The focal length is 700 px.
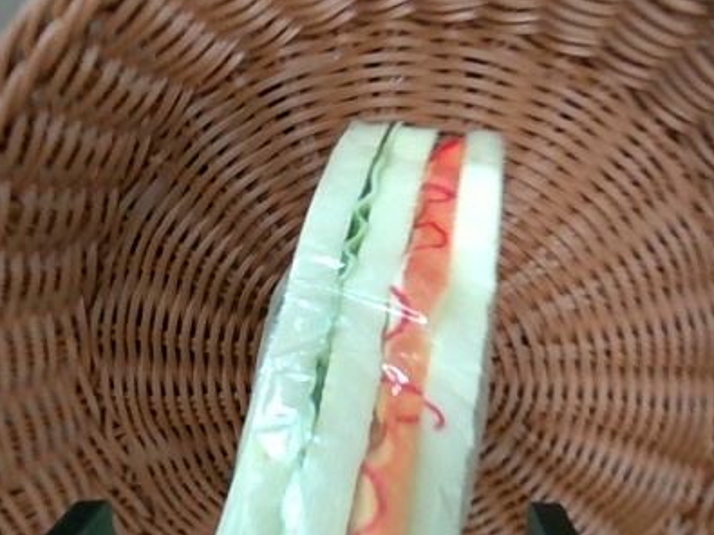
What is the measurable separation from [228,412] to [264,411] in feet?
0.30

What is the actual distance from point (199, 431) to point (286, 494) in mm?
108

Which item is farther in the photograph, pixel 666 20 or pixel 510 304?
pixel 510 304

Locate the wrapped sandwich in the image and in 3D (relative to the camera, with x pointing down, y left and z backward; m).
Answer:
(364,443), at (0.037, -0.002, -0.147)

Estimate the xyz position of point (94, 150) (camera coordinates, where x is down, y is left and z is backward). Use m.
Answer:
(-0.035, 0.079, -0.214)

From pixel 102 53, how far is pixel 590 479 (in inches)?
8.08

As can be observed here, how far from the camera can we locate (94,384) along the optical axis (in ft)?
0.80

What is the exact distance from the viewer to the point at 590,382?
0.766 feet

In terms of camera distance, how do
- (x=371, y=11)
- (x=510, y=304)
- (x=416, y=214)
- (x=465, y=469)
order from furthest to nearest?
(x=510, y=304), (x=371, y=11), (x=416, y=214), (x=465, y=469)

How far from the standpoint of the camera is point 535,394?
0.777ft

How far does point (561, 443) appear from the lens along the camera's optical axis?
0.780 ft

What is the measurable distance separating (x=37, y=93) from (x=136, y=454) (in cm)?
12.5

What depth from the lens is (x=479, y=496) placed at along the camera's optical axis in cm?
24.5

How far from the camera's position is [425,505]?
0.474ft

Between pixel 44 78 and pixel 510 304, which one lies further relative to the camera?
pixel 510 304

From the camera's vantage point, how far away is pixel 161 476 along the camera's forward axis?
24.6cm

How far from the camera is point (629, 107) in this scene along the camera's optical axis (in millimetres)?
216

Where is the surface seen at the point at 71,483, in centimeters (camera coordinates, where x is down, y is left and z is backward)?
(7.2, 9.5, -23.3)
